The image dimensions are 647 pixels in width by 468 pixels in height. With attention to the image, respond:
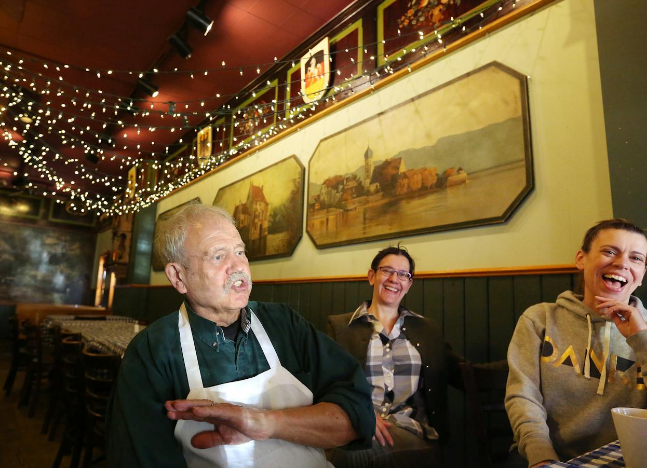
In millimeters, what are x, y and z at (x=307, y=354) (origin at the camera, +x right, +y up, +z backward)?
(-53, -397, -1350)

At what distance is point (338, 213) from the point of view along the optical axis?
13.6ft

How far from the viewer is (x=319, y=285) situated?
4258 millimetres

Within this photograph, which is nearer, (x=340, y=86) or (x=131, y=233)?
(x=340, y=86)

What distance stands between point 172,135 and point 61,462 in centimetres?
613

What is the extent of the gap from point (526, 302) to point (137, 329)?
4105 millimetres

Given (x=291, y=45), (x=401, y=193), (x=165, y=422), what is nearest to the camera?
(x=165, y=422)

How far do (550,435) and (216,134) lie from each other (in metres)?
6.55

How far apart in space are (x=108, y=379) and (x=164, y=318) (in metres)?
1.65

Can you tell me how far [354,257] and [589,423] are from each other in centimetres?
267

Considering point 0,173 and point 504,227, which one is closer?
point 504,227

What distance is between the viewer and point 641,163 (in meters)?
1.96

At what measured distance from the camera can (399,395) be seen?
2.05 metres

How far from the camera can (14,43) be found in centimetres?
545

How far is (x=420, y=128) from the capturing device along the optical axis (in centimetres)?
338

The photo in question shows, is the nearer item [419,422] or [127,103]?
[419,422]

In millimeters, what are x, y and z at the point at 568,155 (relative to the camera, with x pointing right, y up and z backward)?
(1510, 482, -2479)

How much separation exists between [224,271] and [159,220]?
810 cm

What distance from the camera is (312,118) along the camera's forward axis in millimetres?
4664

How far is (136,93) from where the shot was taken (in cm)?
650

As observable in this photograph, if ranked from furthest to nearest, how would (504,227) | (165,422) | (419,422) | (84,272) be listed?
(84,272) > (504,227) > (419,422) > (165,422)

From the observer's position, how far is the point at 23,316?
8779 millimetres

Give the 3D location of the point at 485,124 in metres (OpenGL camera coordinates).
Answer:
(1.16, 0.79, -2.90)
